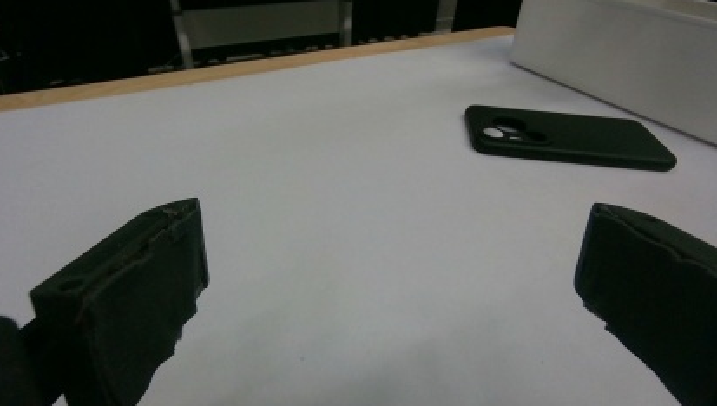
| closer: the spot at x=139, y=33 or the spot at x=172, y=295 | spot at x=172, y=295 |
| range the spot at x=139, y=33 to the spot at x=177, y=146 (cm) | 144 |
| the spot at x=591, y=125 distance from lens (cm) | 34 |
| the spot at x=177, y=146 depth (from camera) (cm) | 30 |
| the spot at x=285, y=14 distance from lens (cm) | 167 |
